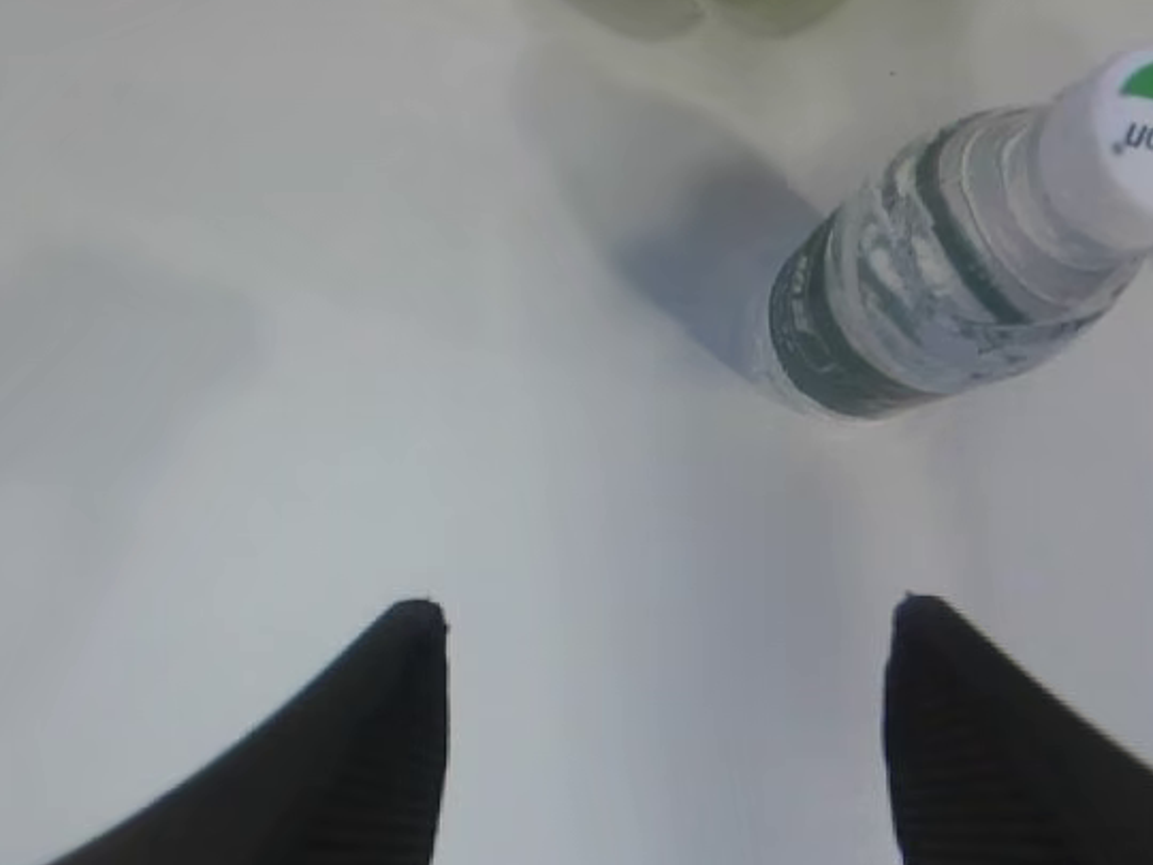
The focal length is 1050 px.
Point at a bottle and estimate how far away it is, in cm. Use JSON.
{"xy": [1013, 223], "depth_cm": 19.4}
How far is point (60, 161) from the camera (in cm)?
30.4
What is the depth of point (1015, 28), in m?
0.361
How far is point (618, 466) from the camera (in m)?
0.319
